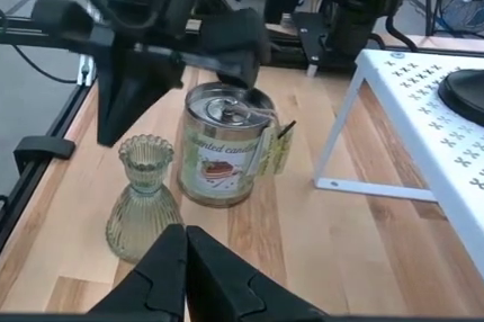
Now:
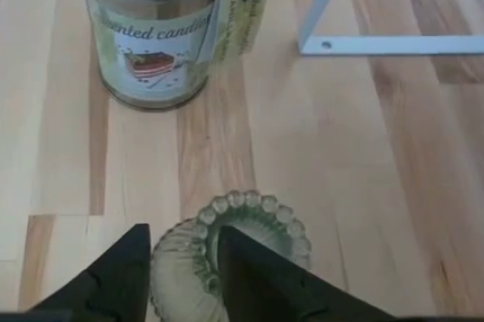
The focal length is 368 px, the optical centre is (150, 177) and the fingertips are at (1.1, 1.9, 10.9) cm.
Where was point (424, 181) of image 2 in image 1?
[414, 278]
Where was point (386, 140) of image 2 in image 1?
[382, 247]
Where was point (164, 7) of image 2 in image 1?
[233, 134]
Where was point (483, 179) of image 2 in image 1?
[460, 284]
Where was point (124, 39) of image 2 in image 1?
[204, 151]
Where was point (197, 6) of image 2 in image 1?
[251, 137]
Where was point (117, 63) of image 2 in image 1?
[195, 168]
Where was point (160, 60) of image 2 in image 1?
[224, 167]
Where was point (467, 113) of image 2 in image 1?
[442, 238]
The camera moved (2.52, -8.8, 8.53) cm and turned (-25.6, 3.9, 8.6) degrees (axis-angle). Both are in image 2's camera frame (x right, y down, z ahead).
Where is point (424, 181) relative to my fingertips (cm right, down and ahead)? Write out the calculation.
In image 1: (414, 278)
Lens distortion: small
With the camera's turn undone = (414, 278) rotated by (25.6, -3.9, -8.6) degrees = (378, 73)
Disparity in y = 73 - 181 = -108 px
Pixels from centre = 73 - 177 = -104 px
Depth = (focal length * move down - pixels from centre * move ahead) / disparity = (368 * (-8.8) - (-104) * 8.53) / (-108) = (-3238.4 - (-887.12)) / (-108) = -2351.28 / (-108) = 21.8 cm
Right of the camera ≈ 16.5 cm
Down from the camera ≈ 0.3 cm
Offset = (right, down, depth) - fingertips = (16.5, 0.3, 21.8) - (1.1, 1.9, 10.9) = (15.4, -1.6, 10.9) cm
Between the fingers? no
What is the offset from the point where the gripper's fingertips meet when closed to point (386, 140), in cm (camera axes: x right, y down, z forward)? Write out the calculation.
In image 1: (382, 247)
Lens distortion: small
With the camera's turn undone = (382, 247) rotated by (25.6, -3.9, -8.6) degrees = (351, 46)
Disparity in y = 46 - 140 = -94 px
Pixels from centre = 46 - 177 = -131 px
Depth = (focal length * move down - pixels from centre * move ahead) / disparity = (368 * (-8.8) - (-131) * 8.53) / (-94) = (-3238.4 - (-1117.43)) / (-94) = -2120.97 / (-94) = 22.6 cm
Right of the camera ≈ 14.7 cm
Down from the camera ≈ -2.3 cm
Offset = (right, down, depth) - fingertips = (14.7, -2.3, 22.6) - (1.1, 1.9, 10.9) = (13.6, -4.2, 11.7) cm
Between the fingers? no
